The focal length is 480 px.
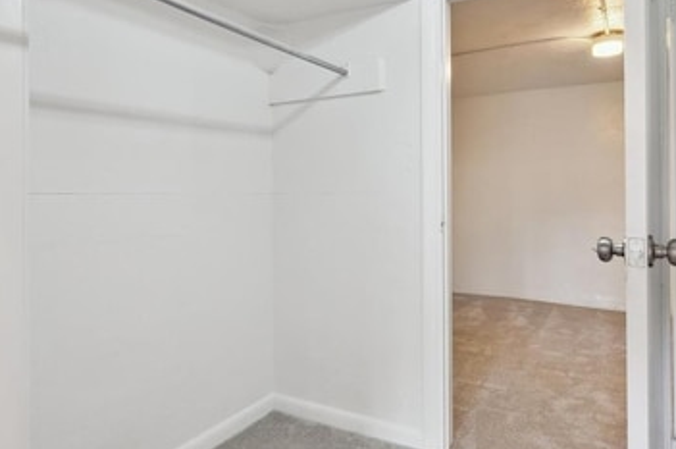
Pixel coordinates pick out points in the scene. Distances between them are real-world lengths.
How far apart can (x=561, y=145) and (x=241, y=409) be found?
3810 millimetres

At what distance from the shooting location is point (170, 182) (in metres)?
1.93

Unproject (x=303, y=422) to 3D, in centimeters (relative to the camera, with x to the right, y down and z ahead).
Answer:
(-17, 94, 244)

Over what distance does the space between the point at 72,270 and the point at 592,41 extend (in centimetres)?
337

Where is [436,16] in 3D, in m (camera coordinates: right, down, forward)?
(0.43, -0.91, 1.99)

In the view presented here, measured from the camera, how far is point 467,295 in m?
5.21

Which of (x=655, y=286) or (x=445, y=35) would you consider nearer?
(x=655, y=286)

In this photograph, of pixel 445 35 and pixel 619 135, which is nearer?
pixel 445 35

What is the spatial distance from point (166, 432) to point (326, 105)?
1.56 metres

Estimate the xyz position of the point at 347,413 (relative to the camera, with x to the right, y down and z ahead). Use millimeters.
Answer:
(46, 864, 2363)

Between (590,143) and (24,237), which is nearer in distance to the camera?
(24,237)

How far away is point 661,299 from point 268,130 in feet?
5.88

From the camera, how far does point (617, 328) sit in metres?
3.86

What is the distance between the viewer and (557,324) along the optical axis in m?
4.02

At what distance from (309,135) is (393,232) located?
2.11 feet

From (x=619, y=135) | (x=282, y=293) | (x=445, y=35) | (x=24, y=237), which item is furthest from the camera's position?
(x=619, y=135)

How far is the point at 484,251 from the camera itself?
5158 mm

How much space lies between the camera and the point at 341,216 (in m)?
2.31

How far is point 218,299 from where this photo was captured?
2214 mm

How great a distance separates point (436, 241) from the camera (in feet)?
6.85

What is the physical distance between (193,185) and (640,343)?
165 centimetres

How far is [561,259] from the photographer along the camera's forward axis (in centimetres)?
471

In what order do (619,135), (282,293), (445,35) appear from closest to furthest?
(445,35) → (282,293) → (619,135)
